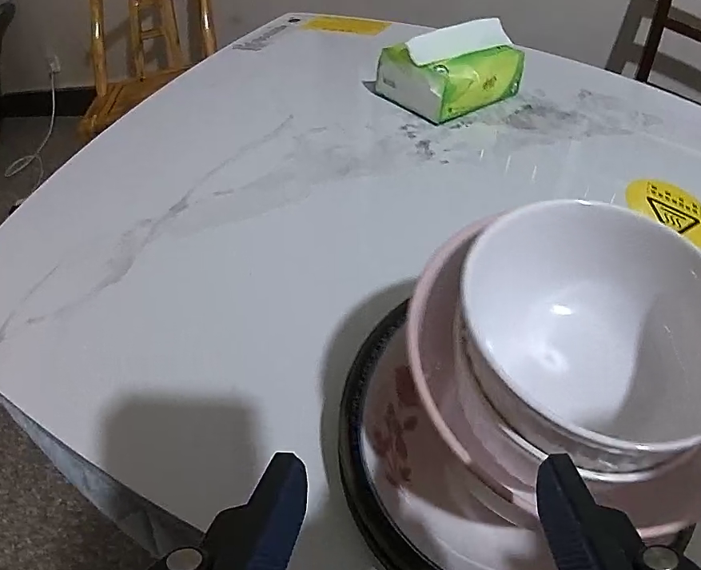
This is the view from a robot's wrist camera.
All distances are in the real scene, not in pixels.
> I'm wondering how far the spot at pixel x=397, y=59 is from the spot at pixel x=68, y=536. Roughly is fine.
96 centimetres
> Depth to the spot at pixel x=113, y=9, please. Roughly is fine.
140 centimetres
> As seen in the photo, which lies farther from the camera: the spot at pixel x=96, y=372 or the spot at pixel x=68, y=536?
the spot at pixel x=68, y=536
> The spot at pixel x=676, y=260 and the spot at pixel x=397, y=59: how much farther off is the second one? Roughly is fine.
28 centimetres
